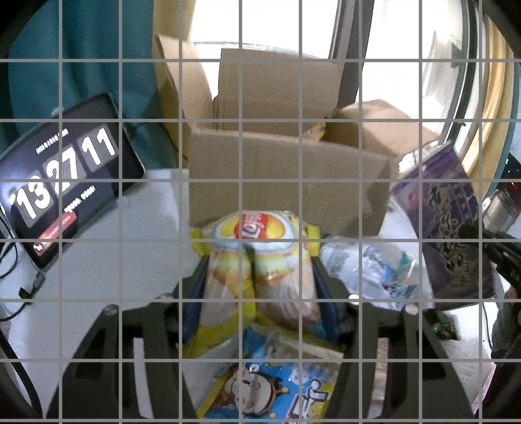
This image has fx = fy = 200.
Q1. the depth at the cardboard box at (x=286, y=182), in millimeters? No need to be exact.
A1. Along the camera's viewing axis, the cardboard box at (x=286, y=182) is 204 mm out.

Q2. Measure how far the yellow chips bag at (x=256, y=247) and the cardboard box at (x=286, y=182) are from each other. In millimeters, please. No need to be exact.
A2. A string stretched from the yellow chips bag at (x=256, y=247) to the cardboard box at (x=286, y=182) would measure 125 mm.

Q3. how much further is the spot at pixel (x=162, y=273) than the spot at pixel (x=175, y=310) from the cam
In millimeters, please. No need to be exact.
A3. Measured from the camera, the spot at pixel (x=162, y=273) sits behind the spot at pixel (x=175, y=310) by 128 mm.

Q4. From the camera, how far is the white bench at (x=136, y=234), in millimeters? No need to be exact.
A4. In camera coordinates, the white bench at (x=136, y=234) has a depth of 228 mm.

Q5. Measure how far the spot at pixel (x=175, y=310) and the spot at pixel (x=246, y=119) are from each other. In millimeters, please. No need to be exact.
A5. The real-world distance between the spot at pixel (x=175, y=310) and the spot at pixel (x=246, y=119) is approximately 390 mm.

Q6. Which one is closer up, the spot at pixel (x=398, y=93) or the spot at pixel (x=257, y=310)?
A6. Weighing the spot at pixel (x=398, y=93) against the spot at pixel (x=257, y=310) for camera distance, the nearer is the spot at pixel (x=257, y=310).

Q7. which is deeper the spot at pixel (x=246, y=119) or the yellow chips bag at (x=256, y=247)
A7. Depth comparison of the spot at pixel (x=246, y=119) and the yellow chips bag at (x=256, y=247): the farther is the spot at pixel (x=246, y=119).

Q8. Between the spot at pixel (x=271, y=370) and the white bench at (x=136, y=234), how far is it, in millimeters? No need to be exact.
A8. The vector from the white bench at (x=136, y=234) to the spot at pixel (x=271, y=370) has a length of 224 mm.

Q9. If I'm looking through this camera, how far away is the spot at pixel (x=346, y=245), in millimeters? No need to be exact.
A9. From the lens, the spot at pixel (x=346, y=245) is about 173 mm away.

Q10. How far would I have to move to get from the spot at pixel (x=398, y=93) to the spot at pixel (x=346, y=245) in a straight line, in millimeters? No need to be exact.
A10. Measured point to point, the spot at pixel (x=398, y=93) and the spot at pixel (x=346, y=245) are 2485 mm apart.

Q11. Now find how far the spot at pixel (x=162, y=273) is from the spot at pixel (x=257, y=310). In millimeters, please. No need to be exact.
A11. The vector from the spot at pixel (x=257, y=310) to the spot at pixel (x=162, y=273) has a length of 158 mm.

